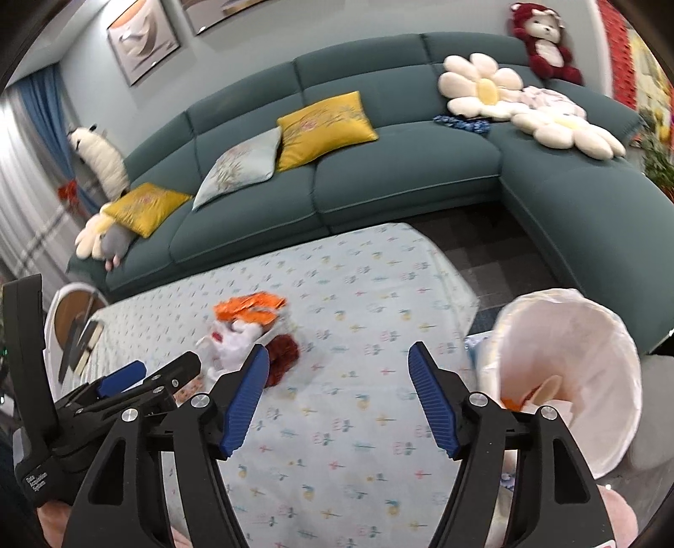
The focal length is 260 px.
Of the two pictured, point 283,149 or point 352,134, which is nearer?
point 352,134

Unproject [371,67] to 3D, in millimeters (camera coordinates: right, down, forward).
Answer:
(169, -1117, 1003)

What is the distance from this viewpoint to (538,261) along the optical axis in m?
0.81

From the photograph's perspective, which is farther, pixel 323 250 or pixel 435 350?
pixel 323 250

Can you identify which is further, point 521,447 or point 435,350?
point 435,350

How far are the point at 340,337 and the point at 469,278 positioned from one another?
2.304 ft

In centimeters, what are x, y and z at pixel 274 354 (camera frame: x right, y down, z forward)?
(-8.6, 9.4, 33.3)

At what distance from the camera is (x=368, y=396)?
0.966 ft

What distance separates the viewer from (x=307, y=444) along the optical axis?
0.27 meters

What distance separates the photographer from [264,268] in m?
0.53

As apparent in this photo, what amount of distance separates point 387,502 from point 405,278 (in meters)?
0.31

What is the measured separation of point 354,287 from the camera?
1.374 feet

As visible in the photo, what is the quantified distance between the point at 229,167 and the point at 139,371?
101.8cm

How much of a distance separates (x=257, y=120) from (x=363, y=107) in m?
0.56

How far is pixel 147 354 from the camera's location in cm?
46.1

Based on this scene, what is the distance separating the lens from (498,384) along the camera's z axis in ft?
0.74

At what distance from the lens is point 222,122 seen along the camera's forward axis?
1190mm

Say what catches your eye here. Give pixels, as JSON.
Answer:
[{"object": "white-lined trash bin", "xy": [607, 337]}]
